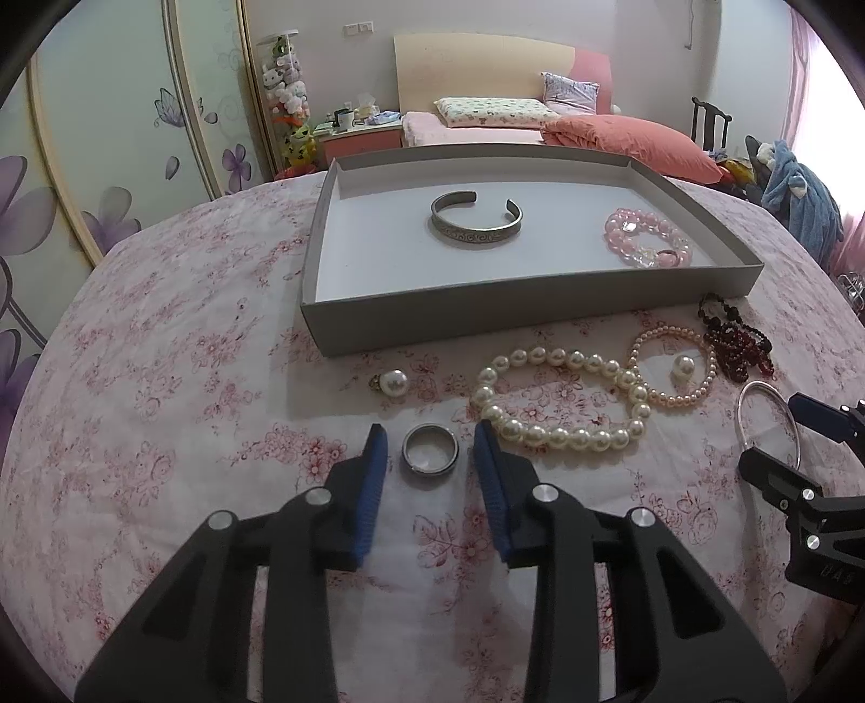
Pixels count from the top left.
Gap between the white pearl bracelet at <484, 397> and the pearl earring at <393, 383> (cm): 3 cm
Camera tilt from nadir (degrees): 38 degrees
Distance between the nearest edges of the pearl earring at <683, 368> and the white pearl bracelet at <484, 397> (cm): 3 cm
